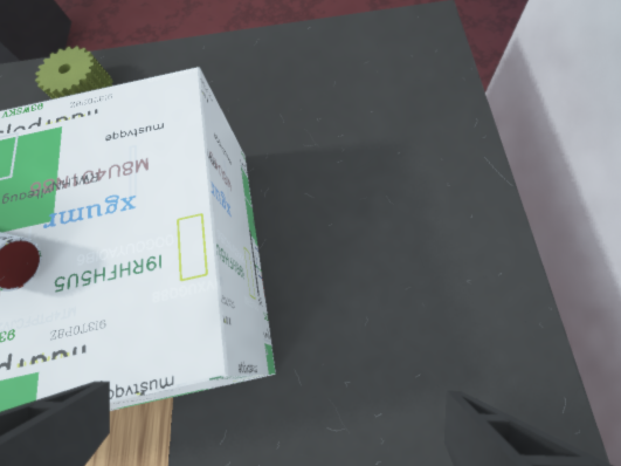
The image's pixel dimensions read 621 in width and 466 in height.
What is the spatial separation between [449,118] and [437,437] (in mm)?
176

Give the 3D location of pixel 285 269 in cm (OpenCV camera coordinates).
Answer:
(-1.3, 2.0, 20.0)

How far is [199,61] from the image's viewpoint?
26.3 centimetres

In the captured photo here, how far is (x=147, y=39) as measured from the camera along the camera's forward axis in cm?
146.2

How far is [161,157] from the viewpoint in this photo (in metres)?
0.145

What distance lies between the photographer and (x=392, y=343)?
180 mm

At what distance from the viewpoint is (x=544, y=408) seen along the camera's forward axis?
16.2 centimetres

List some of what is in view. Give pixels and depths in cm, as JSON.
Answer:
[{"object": "box", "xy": [109, 248], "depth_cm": 13.3}, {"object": "gear", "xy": [71, 74], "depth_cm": 24.1}]

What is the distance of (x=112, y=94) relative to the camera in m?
0.160

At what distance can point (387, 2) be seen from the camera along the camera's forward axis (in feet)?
4.559

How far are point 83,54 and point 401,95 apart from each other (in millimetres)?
216

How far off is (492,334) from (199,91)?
6.97 inches

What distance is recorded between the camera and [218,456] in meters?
0.172

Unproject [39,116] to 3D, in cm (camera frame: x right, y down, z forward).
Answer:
(-11.8, -5.1, 16.0)

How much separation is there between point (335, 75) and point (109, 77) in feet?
0.529
